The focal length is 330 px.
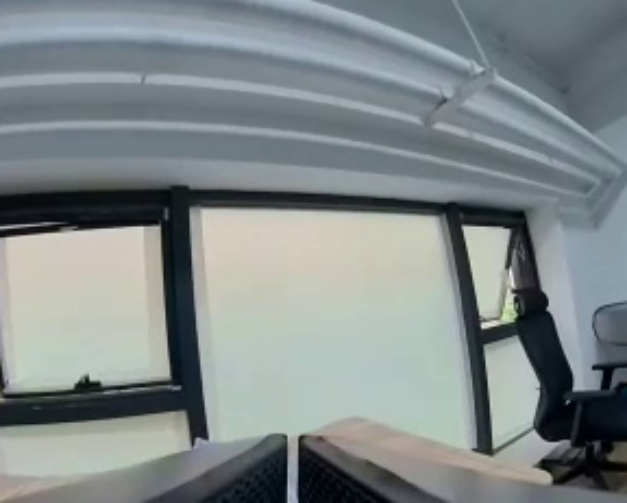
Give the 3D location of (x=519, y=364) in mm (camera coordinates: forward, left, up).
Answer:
(2194, -1563, -829)

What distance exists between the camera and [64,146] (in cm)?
99.8

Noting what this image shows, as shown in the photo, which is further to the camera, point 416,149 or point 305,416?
point 416,149

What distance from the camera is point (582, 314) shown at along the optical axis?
222.7 cm

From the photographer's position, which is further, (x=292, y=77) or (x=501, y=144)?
(x=501, y=144)

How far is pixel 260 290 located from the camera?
5.060 ft

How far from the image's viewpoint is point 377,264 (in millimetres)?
1875

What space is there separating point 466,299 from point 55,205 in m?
2.31

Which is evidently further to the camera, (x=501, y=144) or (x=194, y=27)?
(x=501, y=144)

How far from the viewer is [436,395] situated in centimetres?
181.3

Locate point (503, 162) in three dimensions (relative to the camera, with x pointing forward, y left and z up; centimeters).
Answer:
(213.0, -133.4, 63.6)

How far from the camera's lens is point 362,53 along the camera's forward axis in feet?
3.65

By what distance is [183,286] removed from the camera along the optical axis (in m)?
1.29

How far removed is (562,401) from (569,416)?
0.14 metres

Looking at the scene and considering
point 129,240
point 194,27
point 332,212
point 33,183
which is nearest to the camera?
point 194,27

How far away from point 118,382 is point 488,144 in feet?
7.86

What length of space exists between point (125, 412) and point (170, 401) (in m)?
0.19

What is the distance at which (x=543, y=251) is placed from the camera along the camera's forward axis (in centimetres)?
243.7

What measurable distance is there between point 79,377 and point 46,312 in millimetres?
328

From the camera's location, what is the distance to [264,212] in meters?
1.66

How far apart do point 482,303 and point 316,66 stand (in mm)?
1977

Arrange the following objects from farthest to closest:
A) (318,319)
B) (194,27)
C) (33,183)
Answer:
(318,319)
(33,183)
(194,27)

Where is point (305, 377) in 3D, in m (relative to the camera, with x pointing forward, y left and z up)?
(1.516, 0.032, -0.611)
